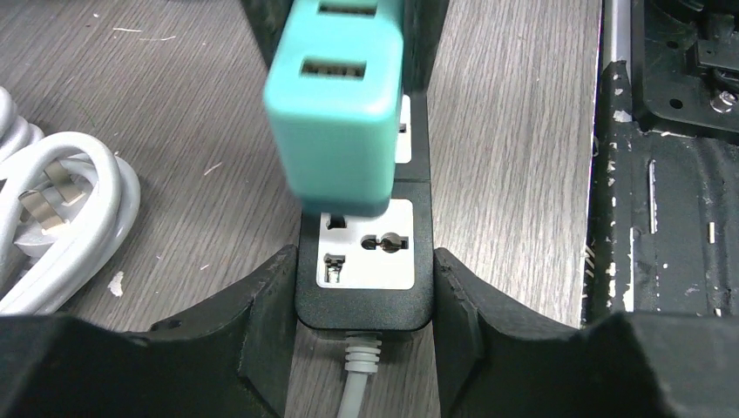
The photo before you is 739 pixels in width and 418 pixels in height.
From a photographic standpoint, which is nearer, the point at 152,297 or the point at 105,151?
the point at 105,151

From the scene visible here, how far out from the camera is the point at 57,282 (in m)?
0.125

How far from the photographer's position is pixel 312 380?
144mm

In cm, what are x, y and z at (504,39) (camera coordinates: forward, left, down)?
(21.3, -7.7, -9.8)

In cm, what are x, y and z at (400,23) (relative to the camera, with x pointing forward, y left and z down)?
(7.6, -0.6, -3.8)

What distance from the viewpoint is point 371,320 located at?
0.399 ft

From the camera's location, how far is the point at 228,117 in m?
0.193

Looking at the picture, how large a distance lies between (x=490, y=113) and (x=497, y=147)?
2.0 centimetres

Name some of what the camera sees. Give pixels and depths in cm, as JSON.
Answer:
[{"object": "black power strip", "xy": [364, 309], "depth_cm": 12.3}]

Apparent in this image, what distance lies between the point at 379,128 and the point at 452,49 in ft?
0.549

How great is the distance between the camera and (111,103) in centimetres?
19.7

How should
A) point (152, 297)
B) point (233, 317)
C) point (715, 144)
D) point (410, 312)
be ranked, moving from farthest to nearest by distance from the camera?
point (715, 144) > point (152, 297) > point (410, 312) > point (233, 317)

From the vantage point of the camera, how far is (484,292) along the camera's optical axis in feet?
0.315

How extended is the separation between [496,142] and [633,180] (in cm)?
6.6

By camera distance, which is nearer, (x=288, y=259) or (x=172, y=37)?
(x=288, y=259)

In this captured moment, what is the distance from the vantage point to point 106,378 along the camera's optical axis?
0.044 metres

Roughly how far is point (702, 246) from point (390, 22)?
175mm

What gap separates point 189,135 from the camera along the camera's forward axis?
0.189 meters
